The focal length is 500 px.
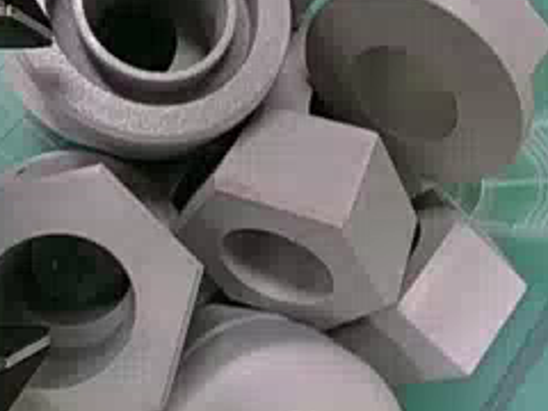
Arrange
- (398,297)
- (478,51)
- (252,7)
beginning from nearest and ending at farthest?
1. (478,51)
2. (252,7)
3. (398,297)

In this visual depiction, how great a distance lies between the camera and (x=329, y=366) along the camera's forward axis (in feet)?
0.604

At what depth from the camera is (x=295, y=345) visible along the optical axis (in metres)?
0.183

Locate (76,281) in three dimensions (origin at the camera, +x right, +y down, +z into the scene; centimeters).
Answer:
(-9.8, 3.8, 24.4)

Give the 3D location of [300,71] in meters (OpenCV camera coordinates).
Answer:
(0.012, -0.062, 0.227)

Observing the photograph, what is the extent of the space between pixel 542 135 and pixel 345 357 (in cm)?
15.7

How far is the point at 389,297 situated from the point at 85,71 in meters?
0.141

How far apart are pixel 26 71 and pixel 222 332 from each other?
124 millimetres

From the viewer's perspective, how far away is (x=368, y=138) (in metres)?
0.189

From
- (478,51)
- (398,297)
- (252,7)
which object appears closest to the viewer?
(478,51)

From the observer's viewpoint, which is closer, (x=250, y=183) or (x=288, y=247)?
(x=250, y=183)

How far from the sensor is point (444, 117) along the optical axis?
19.8 centimetres

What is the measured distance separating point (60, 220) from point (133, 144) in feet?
0.119

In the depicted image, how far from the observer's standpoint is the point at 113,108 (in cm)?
16.7

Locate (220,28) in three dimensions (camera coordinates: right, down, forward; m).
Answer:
(-0.021, -0.069, 0.190)

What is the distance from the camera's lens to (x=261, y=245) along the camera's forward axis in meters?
0.229

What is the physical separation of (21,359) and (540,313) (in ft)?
0.674

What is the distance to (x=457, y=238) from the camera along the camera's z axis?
0.220m

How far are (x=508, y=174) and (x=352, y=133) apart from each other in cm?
14.8

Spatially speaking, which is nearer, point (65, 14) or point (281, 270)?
point (65, 14)

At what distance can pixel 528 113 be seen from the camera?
17.1cm

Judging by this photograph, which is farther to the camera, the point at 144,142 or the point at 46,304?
the point at 46,304

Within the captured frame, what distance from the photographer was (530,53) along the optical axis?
17.5 cm
